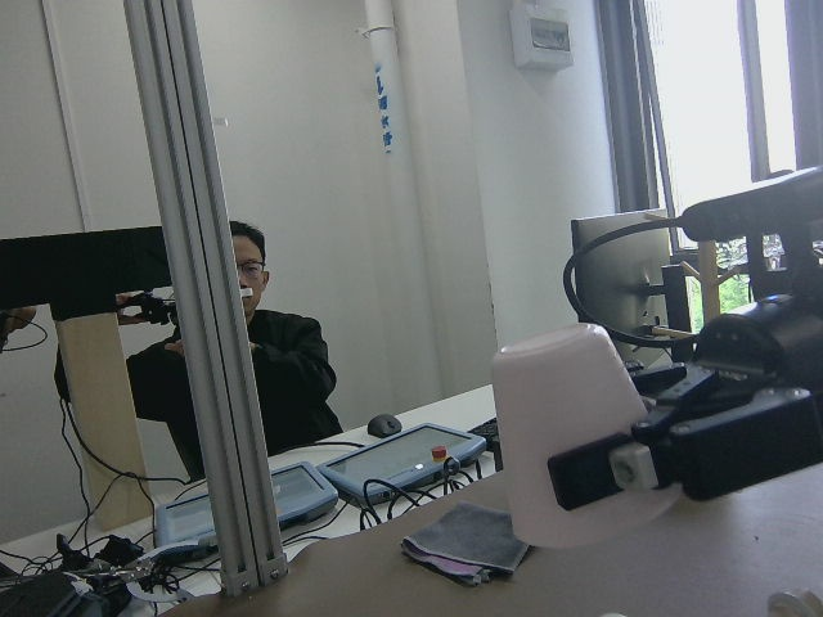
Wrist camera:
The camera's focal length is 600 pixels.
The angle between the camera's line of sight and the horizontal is 6°.
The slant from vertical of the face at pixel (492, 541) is 88°.
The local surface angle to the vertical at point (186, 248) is 0°.
